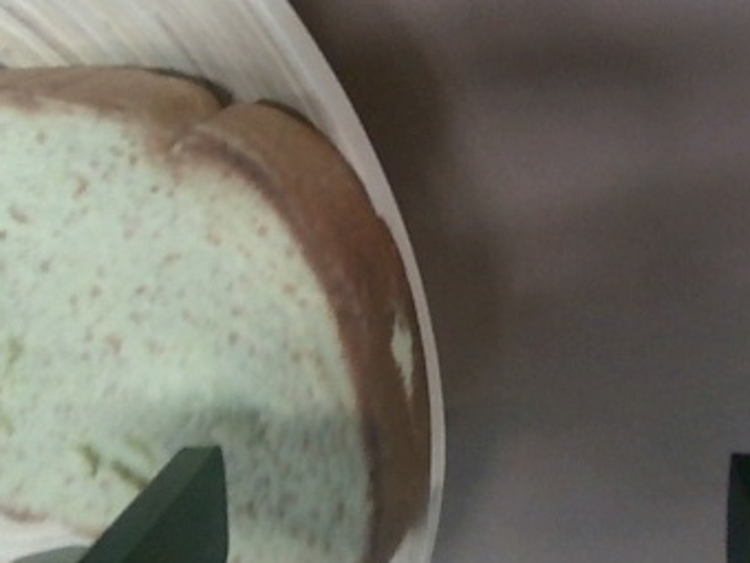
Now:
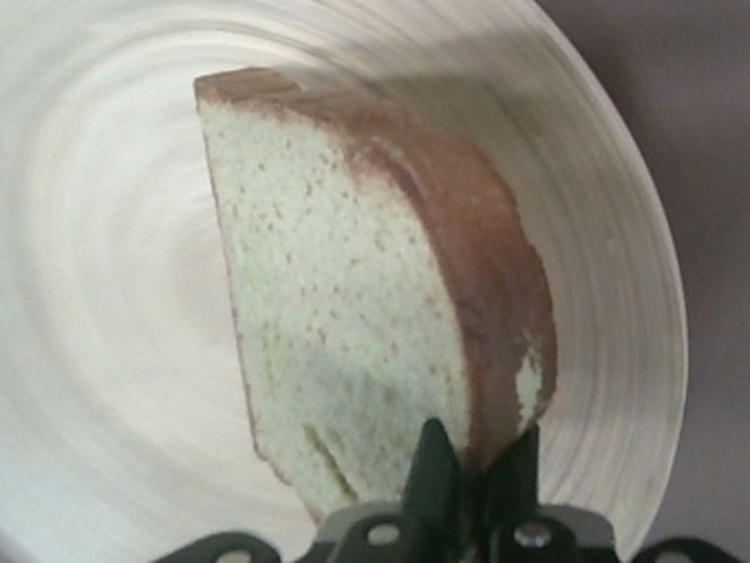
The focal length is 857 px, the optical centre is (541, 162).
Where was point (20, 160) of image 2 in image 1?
out of view
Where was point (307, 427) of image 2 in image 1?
moved
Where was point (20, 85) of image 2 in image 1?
out of view
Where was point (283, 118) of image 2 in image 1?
moved
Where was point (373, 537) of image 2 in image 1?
on the gripper
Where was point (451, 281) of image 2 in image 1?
moved
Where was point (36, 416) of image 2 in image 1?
out of view
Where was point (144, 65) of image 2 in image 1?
out of view
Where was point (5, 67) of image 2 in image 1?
out of view
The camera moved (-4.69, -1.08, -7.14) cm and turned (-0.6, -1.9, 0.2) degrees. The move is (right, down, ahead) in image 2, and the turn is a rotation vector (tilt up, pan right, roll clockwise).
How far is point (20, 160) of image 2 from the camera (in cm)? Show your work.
Match in image 1: out of view, so can't triangulate
Estimated depth: about 29.7 cm
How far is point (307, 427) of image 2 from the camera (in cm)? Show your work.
Match in image 1: it moved, so can't triangulate
Estimated depth: about 19.2 cm
